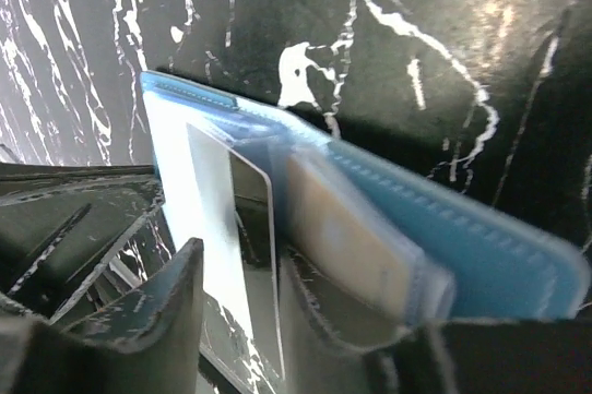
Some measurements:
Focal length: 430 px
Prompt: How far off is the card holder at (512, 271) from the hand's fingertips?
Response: ~8.8 cm

